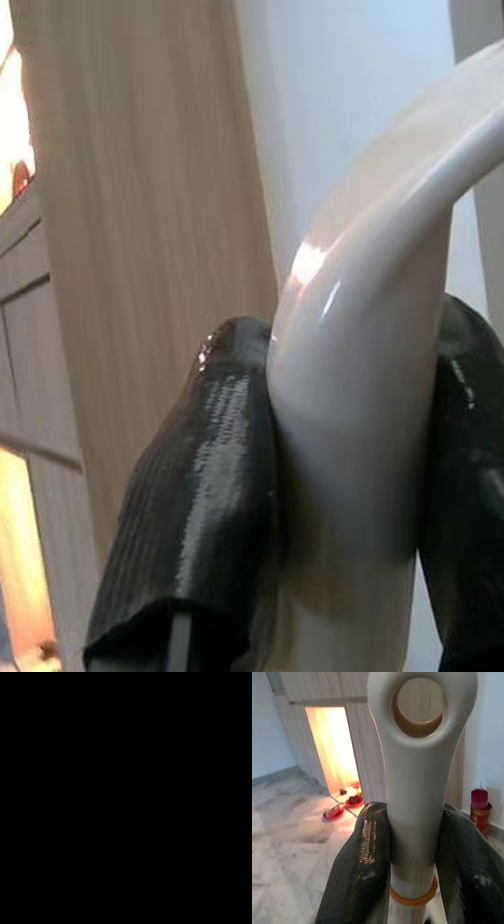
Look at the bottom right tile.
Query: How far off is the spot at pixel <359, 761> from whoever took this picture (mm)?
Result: 1156
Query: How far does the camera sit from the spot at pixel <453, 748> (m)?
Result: 0.064
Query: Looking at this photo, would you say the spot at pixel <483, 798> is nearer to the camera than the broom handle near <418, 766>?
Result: No
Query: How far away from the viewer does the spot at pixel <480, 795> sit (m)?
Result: 0.982
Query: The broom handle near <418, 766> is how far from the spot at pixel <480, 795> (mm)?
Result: 1031
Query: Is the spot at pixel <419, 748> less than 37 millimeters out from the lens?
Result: No
